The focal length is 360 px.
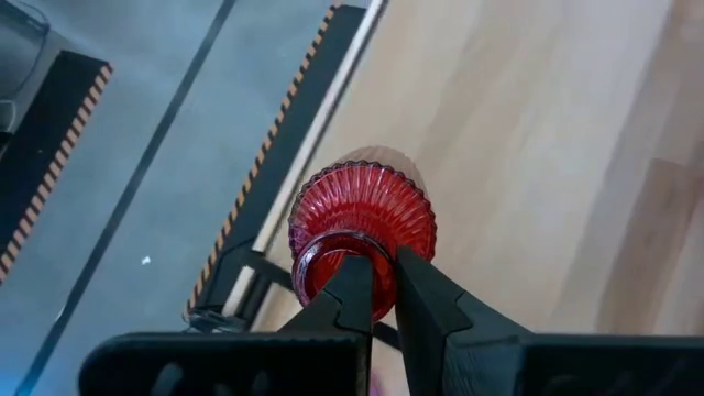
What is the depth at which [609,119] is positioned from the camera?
230 mm

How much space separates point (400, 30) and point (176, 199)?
1516mm

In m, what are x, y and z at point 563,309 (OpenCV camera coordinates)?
(0.200, 0.104, 0.337)

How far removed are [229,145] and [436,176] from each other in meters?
1.437

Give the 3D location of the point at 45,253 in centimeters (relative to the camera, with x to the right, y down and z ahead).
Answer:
(-150.9, 25.7, 172.4)

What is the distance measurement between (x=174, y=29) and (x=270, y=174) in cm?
105.2

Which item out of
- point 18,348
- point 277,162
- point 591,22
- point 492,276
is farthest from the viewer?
point 18,348

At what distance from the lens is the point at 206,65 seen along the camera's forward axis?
1.697m

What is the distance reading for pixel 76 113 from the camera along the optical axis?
189.2cm

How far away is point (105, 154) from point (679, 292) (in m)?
2.129

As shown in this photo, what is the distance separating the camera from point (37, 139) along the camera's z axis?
193.1 cm

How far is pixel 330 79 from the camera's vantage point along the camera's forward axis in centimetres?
146.5

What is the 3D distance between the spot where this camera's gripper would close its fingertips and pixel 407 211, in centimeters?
1.8

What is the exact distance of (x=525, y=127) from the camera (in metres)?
0.245

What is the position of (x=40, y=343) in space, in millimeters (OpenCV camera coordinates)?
(-1430, 650, 1608)

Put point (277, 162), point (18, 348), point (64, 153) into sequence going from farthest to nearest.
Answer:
point (64, 153) → point (18, 348) → point (277, 162)

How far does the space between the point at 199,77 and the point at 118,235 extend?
2.712 ft

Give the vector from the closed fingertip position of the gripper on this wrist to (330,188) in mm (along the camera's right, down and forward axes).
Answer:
(-18, -23, 9)

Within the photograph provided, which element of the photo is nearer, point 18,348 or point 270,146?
point 270,146

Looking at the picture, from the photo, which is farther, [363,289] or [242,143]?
[242,143]

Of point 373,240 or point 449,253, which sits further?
point 449,253

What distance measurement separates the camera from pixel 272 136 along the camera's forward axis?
148.5 cm

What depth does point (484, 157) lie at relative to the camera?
248mm

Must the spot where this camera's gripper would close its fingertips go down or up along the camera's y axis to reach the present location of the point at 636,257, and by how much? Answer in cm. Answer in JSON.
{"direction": "down", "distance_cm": 3.4}

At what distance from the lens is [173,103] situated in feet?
5.590

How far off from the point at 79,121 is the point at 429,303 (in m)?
2.364

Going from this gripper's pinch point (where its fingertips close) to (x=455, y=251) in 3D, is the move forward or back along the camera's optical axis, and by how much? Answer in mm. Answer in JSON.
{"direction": "forward", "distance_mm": 129}
